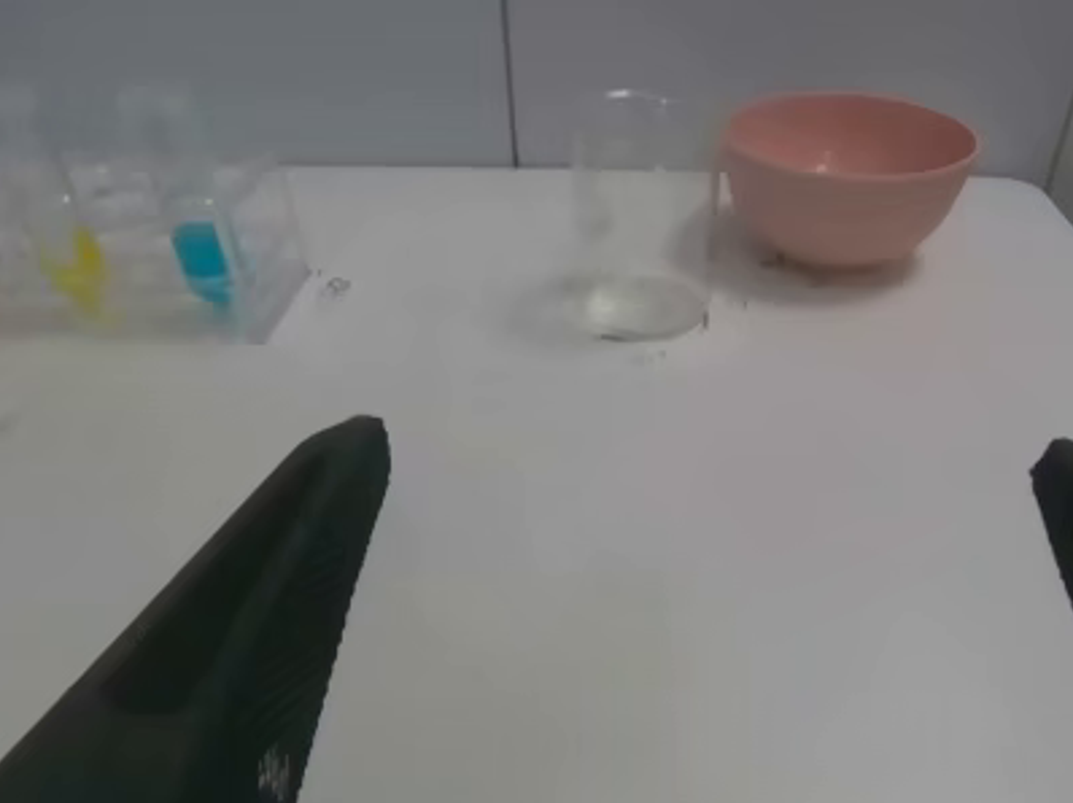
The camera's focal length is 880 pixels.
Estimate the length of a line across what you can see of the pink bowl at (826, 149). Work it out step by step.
Physical size ≈ 12.4 cm
Edge pixels: (729, 172), (957, 189)
Apparent size = √((957 - 729)² + (189 - 172)²) = 229 px
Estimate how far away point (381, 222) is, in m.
0.584
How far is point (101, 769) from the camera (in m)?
0.069
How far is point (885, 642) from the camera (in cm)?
31.1
